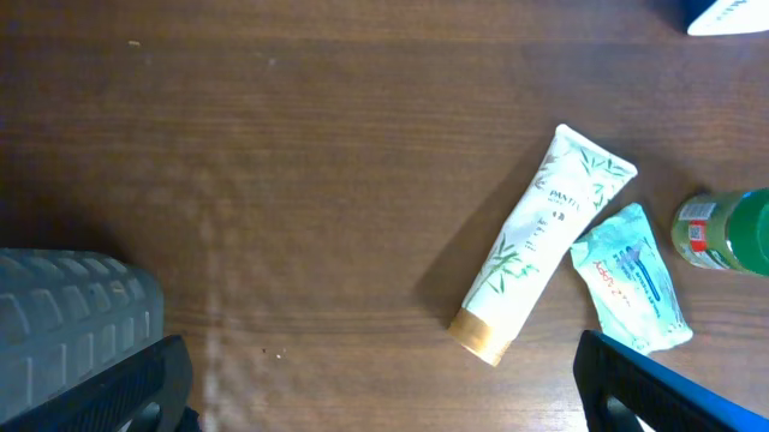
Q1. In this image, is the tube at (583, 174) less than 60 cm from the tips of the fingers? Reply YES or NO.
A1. YES

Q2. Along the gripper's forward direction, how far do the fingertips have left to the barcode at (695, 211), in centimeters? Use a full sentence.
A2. The fingertips would come level with the barcode at (695, 211) after a forward move of 22.6 cm.

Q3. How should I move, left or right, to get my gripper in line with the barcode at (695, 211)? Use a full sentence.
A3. Relative to my fingers, the barcode at (695, 211) is on my right.

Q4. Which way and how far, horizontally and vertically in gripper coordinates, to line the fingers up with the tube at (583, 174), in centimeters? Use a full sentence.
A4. Aligning the claw with the tube at (583, 174) in gripper coordinates takes 16.9 cm right and 4.1 cm down.

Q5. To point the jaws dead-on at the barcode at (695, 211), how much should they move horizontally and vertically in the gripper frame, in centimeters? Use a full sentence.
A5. The alignment correction needed for the barcode at (695, 211) in gripper coordinates is 26.2 cm right and 6.8 cm down.

